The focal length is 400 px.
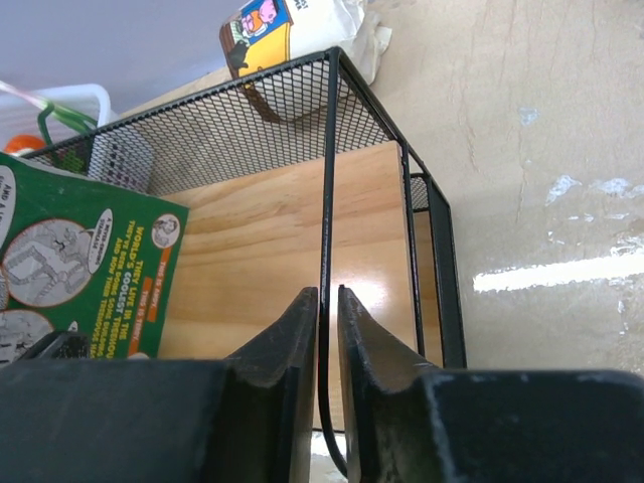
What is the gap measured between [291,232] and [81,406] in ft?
0.669

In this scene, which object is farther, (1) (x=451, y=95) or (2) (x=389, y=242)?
(1) (x=451, y=95)

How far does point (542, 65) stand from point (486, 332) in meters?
0.240

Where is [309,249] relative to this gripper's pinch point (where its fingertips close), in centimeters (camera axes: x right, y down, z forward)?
(-1.0, -1.7, 7.8)

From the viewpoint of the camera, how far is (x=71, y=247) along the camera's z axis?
0.197m

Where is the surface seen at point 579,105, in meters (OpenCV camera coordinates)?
(0.210, -0.120, 0.330)

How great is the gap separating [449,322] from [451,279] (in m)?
0.044

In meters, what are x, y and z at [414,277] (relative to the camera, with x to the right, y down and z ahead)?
(0.043, 0.015, 0.203)

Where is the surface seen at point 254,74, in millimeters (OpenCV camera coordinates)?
(-31, -71, 162)

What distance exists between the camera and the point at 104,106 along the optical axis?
1.424 ft

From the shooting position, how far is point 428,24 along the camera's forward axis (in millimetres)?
398

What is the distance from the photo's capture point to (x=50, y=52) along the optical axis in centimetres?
47.1

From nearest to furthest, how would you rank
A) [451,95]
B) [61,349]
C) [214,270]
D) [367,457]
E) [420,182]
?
[367,457]
[61,349]
[214,270]
[420,182]
[451,95]

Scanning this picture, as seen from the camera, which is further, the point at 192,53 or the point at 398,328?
the point at 192,53

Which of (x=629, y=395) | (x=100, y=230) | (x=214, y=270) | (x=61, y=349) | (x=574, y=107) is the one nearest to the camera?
(x=629, y=395)

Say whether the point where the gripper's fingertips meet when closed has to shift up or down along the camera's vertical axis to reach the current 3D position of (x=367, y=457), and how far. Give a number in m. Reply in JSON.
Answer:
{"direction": "down", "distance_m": 0.018}

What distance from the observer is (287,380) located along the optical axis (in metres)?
0.068

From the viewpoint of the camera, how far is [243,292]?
24.3 cm

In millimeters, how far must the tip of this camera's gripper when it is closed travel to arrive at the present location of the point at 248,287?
104

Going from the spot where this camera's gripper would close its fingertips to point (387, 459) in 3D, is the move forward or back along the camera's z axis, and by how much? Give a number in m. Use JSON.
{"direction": "back", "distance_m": 0.095}

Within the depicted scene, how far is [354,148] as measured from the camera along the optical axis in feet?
0.737

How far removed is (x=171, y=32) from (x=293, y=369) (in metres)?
0.498

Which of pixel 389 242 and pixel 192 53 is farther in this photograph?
pixel 192 53

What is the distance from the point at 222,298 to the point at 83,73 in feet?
1.466

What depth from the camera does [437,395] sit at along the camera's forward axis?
0.107 feet

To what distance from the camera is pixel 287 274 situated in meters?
0.231

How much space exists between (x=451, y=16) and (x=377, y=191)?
0.923 ft
